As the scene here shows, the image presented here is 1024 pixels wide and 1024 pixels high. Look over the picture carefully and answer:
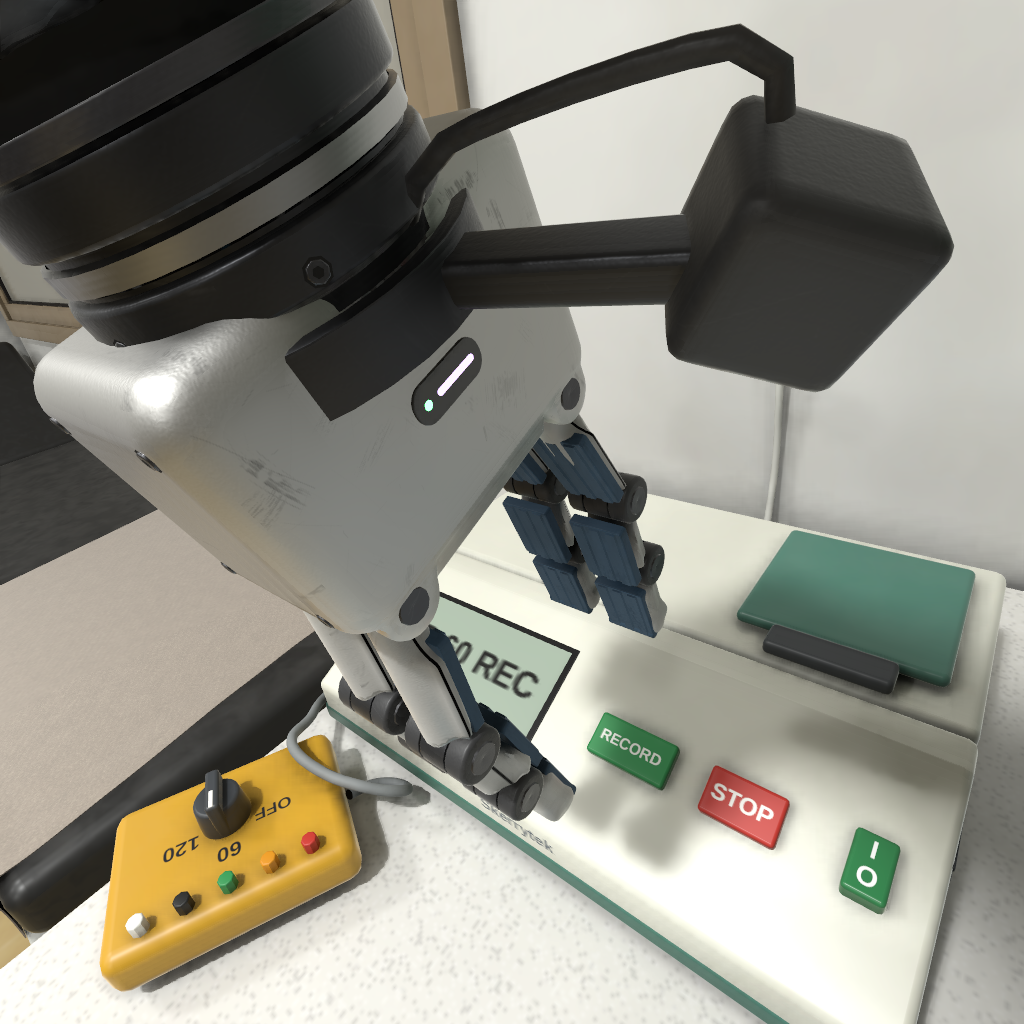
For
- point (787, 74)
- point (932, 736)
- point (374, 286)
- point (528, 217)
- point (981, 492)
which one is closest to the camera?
point (787, 74)

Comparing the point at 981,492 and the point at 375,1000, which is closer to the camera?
the point at 375,1000

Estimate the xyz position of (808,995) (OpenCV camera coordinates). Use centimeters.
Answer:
(11.0, 18.0, 22.5)

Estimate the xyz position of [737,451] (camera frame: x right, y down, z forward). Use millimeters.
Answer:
(210, -56, 563)

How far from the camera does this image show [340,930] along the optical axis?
0.304 metres

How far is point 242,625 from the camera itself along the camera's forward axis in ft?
2.851

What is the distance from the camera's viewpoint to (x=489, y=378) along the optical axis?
0.116 m

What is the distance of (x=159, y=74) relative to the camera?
2.50 inches

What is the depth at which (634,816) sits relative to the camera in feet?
0.930

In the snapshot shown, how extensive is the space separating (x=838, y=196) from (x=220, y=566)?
3.616 feet

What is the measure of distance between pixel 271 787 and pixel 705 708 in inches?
9.60

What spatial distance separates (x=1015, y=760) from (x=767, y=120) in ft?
1.365

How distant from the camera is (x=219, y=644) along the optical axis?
2.747 feet

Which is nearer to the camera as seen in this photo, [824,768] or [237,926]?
[824,768]

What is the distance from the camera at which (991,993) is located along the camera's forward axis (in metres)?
0.251

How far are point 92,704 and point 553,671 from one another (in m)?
0.711

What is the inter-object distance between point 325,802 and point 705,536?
290 mm

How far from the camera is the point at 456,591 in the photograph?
408 mm

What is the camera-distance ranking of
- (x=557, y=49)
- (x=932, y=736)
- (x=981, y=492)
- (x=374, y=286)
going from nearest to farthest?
(x=374, y=286) < (x=932, y=736) < (x=981, y=492) < (x=557, y=49)

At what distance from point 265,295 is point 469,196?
40mm

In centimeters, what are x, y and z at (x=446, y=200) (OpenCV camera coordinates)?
(-1.1, -5.1, 9.8)

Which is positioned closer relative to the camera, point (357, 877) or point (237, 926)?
point (237, 926)

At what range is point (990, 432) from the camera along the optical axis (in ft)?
1.424
